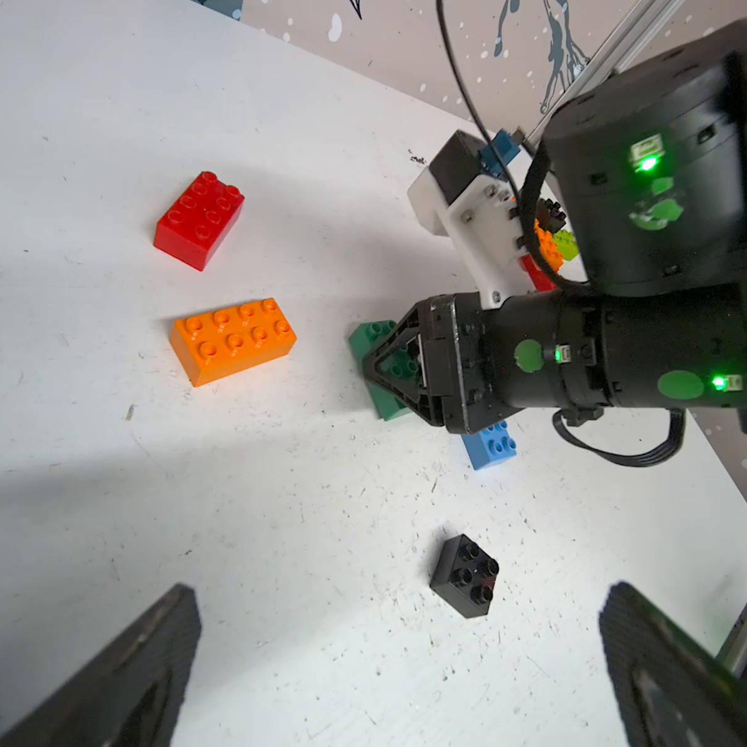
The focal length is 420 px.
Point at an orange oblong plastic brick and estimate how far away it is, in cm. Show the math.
Position in the image: (225, 340)
Edges: (178, 356), (285, 319)
Span in the image = sqrt((285 - 178)^2 + (356 - 319)^2) = 113 px
Actual span ≈ 6.3 cm
Distance = focal length * actual span / span in the image = 420 * 6.3 / 113 = 23.4 cm
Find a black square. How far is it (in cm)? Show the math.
Position in the image: (465, 571)
Edges: (446, 600), (486, 554)
Span in the image = sqrt((486 - 446)^2 + (600 - 554)^2) = 61 px
Actual span ≈ 3.5 cm
Distance = focal length * actual span / span in the image = 420 * 3.5 / 61 = 24.1 cm
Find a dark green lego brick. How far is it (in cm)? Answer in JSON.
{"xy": [370, 333], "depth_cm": 30.1}
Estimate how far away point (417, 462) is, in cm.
29.5
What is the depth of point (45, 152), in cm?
25.6
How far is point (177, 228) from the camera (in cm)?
25.7
